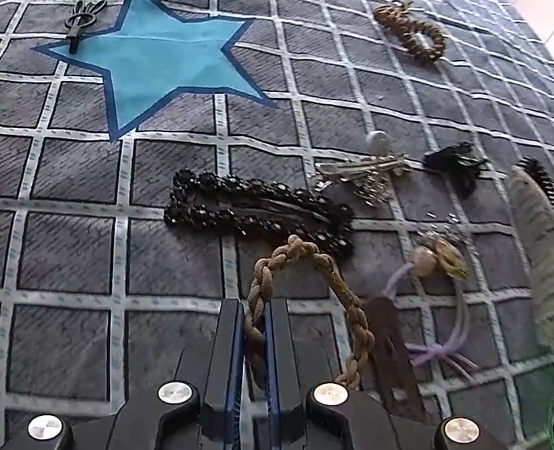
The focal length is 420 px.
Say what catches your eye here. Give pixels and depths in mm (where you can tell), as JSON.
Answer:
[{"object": "grey checked cloth", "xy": [88, 256], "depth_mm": 150}, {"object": "silver hairpin", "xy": [361, 171], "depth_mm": 204}, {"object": "black beaded hair clip", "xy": [258, 208], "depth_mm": 177}, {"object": "braided tan rope bracelet", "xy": [337, 283]}]

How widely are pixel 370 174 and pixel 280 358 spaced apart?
0.14 meters

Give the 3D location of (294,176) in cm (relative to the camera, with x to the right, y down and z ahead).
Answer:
(0.8, -2.3, 19.8)

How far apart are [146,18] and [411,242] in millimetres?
203

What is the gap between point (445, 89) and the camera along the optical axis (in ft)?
0.91

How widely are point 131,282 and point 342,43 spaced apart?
0.22 meters

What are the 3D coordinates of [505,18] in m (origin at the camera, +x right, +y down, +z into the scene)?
(0.297, -0.259, 0.433)

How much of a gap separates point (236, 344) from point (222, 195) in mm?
90

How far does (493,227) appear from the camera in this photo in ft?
0.72

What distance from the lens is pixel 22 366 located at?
12.2cm

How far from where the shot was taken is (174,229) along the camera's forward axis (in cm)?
16.6

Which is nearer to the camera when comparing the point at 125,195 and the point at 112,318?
the point at 112,318

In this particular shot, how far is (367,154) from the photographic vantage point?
21.9 cm

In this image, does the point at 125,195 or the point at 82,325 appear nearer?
the point at 82,325

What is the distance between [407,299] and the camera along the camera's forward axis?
0.587ft

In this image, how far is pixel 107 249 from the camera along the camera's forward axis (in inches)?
6.04

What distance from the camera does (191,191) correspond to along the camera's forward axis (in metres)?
0.17

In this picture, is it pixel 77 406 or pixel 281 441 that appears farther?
pixel 77 406
